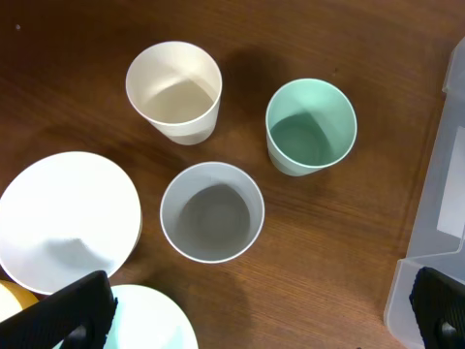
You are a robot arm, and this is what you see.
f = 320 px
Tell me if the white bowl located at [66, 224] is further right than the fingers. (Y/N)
N.
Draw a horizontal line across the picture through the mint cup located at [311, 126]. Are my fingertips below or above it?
Below.
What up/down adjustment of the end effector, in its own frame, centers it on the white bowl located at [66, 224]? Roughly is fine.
Down by 11 cm.
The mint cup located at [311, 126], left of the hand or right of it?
Right.
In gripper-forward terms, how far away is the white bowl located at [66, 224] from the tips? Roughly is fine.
Approximately 18 cm.
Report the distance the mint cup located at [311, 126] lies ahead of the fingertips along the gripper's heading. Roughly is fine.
Approximately 25 cm.
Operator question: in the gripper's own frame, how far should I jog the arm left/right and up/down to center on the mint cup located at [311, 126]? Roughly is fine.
Right by 5 cm and down by 3 cm.
